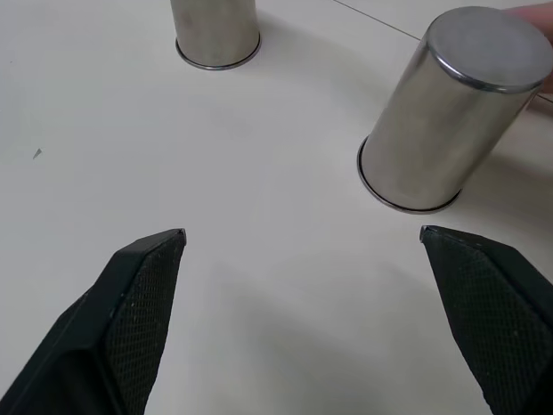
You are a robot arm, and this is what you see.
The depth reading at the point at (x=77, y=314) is 60mm.
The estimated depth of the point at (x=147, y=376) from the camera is 71mm.
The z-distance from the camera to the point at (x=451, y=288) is 88mm.
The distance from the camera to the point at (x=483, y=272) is 74mm.
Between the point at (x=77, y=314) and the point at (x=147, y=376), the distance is 21mm.
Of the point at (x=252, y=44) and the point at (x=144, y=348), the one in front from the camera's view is the point at (x=144, y=348).
